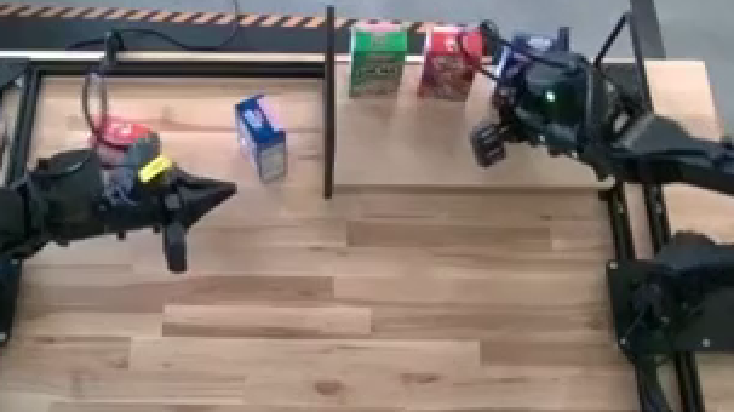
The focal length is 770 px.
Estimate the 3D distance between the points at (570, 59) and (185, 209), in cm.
46.2
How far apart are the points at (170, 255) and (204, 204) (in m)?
0.097
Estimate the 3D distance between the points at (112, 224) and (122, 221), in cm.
1.1
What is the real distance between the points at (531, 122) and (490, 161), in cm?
6.8
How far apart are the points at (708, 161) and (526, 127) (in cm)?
23.6
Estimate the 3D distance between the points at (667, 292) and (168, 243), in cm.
58.8
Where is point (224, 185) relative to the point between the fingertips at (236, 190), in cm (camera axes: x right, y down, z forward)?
-1.4, -0.6, -0.8
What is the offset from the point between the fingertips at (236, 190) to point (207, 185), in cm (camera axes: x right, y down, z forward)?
-3.3, -0.6, -1.5
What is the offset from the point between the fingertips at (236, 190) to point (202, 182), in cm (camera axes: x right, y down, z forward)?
-3.9, -0.9, -1.4
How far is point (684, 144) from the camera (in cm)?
79.2
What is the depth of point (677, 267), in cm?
89.3
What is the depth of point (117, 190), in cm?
88.2
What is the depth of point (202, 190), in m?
0.925
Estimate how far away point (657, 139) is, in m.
0.806
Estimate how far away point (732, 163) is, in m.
0.747
